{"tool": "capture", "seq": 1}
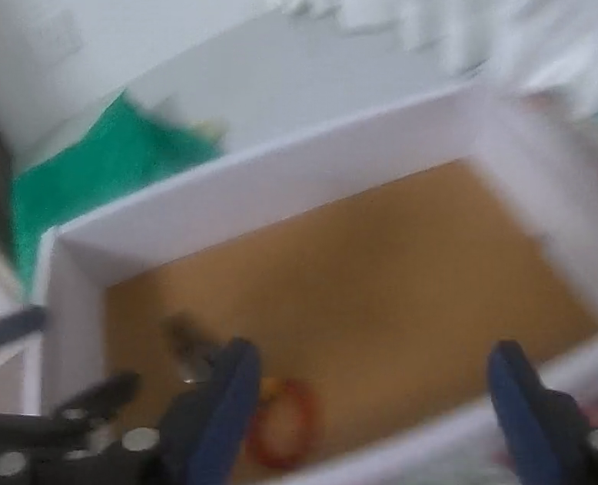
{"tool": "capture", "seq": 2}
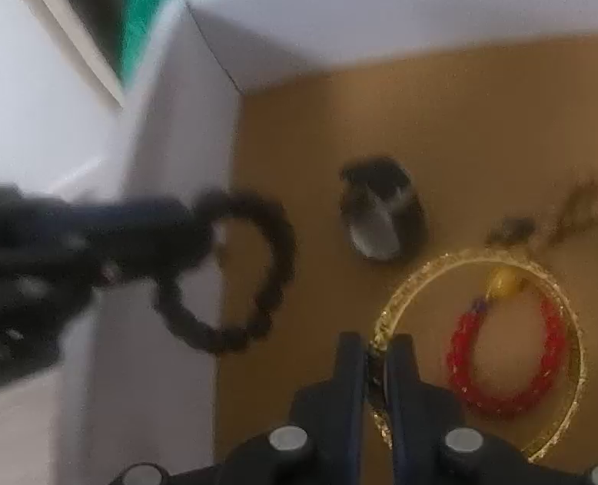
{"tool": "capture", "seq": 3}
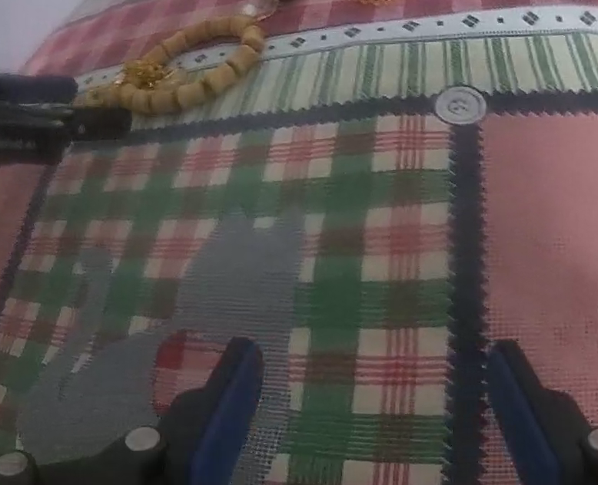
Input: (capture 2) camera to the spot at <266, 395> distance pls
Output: Around 24.8cm.
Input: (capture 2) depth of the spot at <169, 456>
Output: Around 20.6cm.
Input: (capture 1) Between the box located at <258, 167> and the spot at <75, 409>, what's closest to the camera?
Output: The spot at <75, 409>.
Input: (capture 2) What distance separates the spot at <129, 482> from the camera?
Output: Around 7.0cm.
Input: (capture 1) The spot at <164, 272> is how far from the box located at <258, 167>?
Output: Around 15.7cm.
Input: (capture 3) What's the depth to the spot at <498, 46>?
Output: Around 21.1cm.
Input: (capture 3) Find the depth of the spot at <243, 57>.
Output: Around 25.2cm.
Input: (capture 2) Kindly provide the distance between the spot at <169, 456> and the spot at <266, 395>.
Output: Around 6.5cm.
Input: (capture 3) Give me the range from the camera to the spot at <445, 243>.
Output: Around 17.1cm.
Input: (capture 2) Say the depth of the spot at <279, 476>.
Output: Around 7.6cm.
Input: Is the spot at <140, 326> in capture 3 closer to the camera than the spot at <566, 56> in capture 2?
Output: Yep.
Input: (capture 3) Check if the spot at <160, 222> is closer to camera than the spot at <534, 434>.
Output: Nope.
